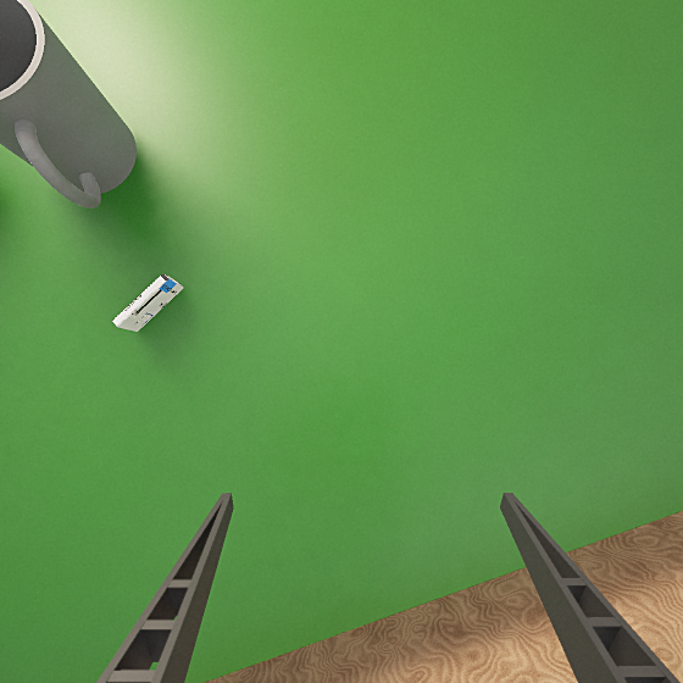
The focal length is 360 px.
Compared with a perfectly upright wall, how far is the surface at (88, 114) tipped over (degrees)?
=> 1°
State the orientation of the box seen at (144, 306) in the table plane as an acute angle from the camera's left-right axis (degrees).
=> 46°
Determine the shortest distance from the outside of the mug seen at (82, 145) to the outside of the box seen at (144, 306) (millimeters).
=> 67 millimetres
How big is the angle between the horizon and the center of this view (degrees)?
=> 84°
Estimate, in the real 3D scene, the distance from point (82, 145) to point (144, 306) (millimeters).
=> 117 millimetres
